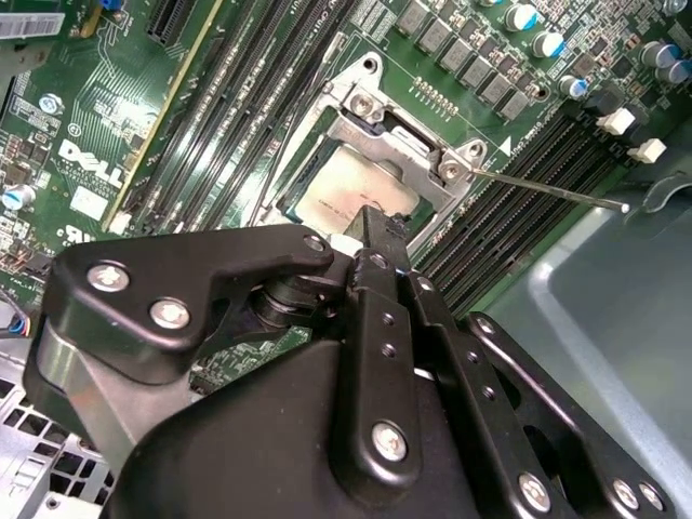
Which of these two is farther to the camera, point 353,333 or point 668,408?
point 668,408

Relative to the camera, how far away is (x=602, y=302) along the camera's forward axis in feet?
0.564

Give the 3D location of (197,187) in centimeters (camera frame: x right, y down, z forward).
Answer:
(-6.2, -2.9, 18.0)

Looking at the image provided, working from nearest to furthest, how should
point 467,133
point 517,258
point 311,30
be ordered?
point 311,30 < point 467,133 < point 517,258

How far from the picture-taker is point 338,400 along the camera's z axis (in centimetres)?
7.2

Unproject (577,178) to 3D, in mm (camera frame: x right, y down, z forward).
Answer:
(101, -34, 183)

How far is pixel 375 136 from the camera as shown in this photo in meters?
0.166

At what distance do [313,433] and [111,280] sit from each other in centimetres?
4.0

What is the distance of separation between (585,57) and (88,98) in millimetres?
191

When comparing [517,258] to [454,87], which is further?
[517,258]

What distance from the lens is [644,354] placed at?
147 mm

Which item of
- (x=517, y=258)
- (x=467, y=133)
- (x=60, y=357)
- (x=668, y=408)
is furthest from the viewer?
(x=517, y=258)

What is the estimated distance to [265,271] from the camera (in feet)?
0.319

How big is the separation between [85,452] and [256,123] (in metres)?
0.210

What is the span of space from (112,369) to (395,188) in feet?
0.439

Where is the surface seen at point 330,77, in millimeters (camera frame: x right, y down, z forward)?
(-5, -69, 162)

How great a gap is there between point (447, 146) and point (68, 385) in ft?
0.494

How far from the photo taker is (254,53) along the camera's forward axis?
15.6cm

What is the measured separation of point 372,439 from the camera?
0.062m

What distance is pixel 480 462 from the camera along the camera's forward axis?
0.234ft

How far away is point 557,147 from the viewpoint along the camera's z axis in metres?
0.176

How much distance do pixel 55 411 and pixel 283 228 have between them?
62 mm
